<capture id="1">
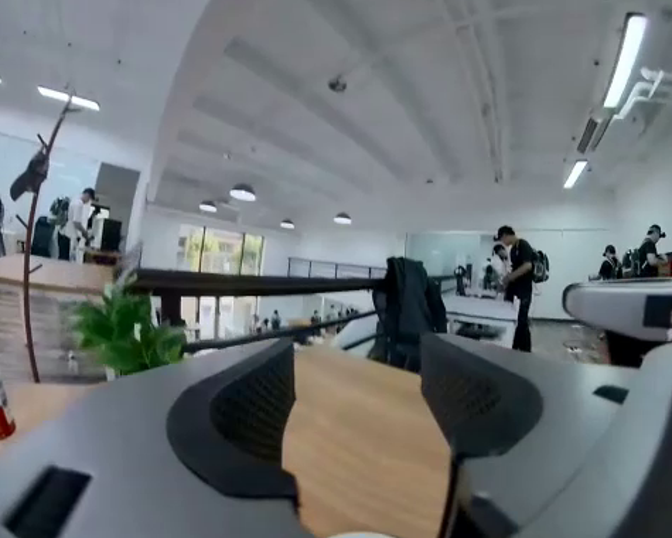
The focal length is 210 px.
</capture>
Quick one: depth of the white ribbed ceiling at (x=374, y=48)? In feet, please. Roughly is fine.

It's 6 feet away.

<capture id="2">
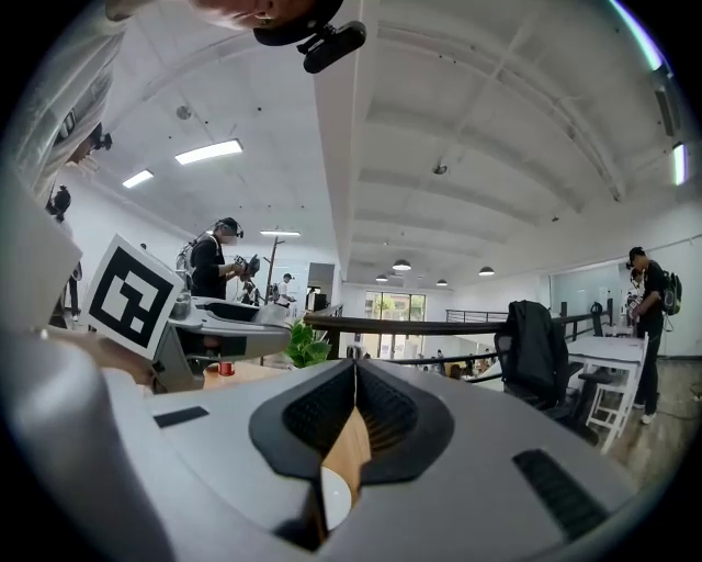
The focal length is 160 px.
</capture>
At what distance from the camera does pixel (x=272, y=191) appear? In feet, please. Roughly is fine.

The depth is 12 feet.

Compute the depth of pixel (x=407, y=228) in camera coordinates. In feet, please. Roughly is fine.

16 feet from the camera.

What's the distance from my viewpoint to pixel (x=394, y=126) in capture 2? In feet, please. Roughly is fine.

Close to 6 feet.

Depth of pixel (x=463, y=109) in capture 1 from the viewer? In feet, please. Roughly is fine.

Estimated at 8 feet.

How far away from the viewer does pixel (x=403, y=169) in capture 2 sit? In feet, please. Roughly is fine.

About 9 feet from the camera.

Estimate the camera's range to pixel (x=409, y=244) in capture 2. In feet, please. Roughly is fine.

It's about 19 feet away.

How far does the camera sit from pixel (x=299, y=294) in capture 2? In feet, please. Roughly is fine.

It's roughly 17 feet from the lens.

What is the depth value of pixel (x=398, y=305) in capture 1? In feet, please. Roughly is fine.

Approximately 4 feet.

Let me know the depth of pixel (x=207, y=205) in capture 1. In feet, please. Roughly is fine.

Roughly 18 feet from the viewpoint.

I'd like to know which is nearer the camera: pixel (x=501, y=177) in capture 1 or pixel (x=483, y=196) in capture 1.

Looks like pixel (x=501, y=177) in capture 1.

